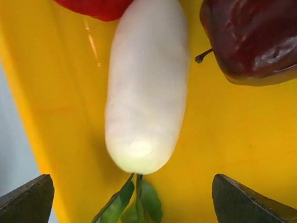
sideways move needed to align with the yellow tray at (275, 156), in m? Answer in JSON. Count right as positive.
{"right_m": 0.107}

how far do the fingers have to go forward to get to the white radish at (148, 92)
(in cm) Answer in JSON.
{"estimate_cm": 5.7}

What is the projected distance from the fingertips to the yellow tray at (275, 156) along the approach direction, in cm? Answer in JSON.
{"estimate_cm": 4.4}

